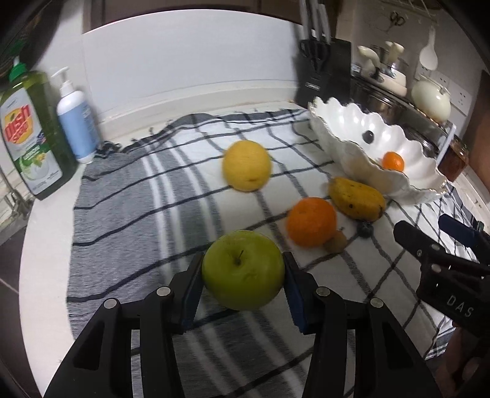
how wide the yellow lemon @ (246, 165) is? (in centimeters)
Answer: 5.4
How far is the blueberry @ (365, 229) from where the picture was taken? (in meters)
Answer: 0.174
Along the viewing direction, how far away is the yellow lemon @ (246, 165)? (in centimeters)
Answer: 18.3
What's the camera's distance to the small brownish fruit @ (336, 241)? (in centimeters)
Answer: 15.8
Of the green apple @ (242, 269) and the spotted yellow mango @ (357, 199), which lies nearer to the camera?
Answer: green apple
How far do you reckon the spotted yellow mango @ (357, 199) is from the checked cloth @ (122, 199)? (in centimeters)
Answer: 27.3
